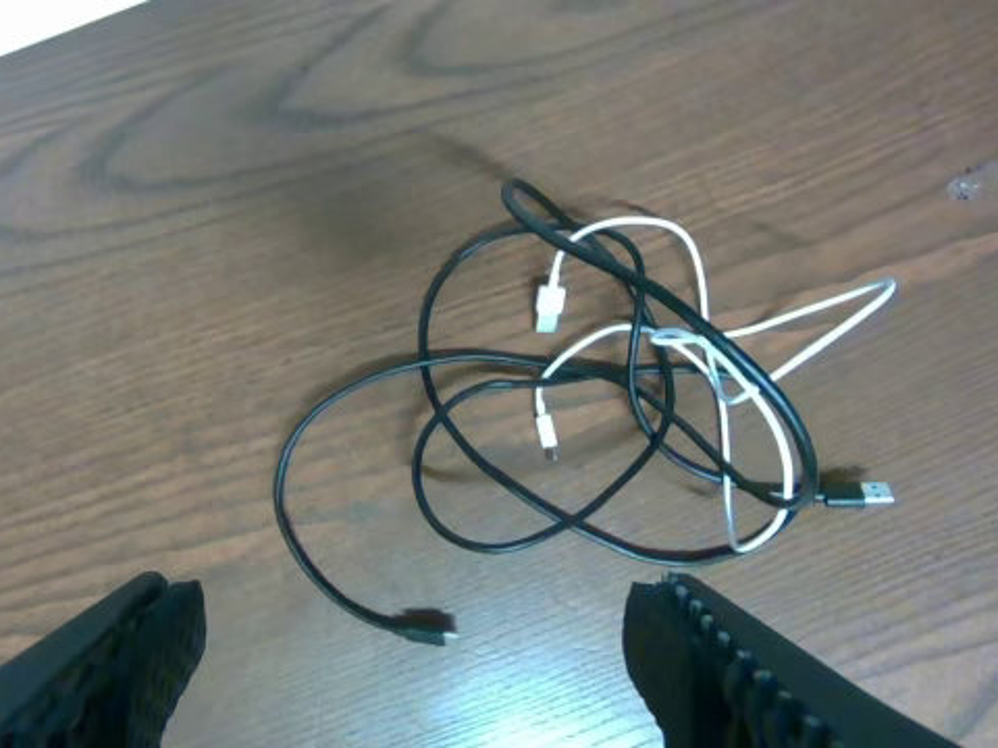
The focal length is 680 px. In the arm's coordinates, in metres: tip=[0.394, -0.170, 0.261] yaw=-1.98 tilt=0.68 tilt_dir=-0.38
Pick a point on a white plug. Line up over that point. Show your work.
White plug: pixel (552, 291)
Spot straight below the gripper: (425, 551)
Gap right in the image ≈ 0.068 m
Gap up in the image ≈ 0.139 m
Image right, in the arm's axes = (cos(yaw), sin(yaw)) = (cos(-1.98), sin(-1.98)) = (-0.398, -0.917)
Image up, in the arm's axes = (-sin(yaw), cos(yaw)) = (0.917, -0.398)
Move = gap right × image right + gap up × image up = 0.068 × (-0.398, -0.917) + 0.139 × (0.917, -0.398) = (0.100, -0.118) m
Goal = tip + move = (0.394, -0.170) + (0.100, -0.118) = (0.494, -0.288) m
Length of the move = √(0.100² + (-0.118)²) = 0.155 m
Lined up before moving (within 0.02 m)? 0.155 ≥ 0.02, so no
